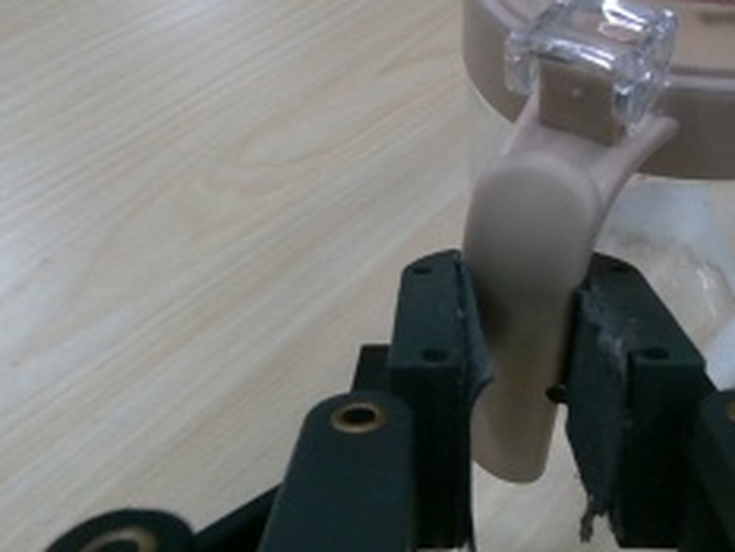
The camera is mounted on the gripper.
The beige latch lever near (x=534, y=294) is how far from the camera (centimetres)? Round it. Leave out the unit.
8
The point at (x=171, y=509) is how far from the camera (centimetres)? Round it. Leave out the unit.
16
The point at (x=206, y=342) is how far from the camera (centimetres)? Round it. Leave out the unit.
19
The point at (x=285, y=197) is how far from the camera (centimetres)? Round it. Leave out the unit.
23
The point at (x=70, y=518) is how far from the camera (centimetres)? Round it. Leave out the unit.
16
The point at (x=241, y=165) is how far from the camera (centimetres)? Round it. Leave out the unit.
24
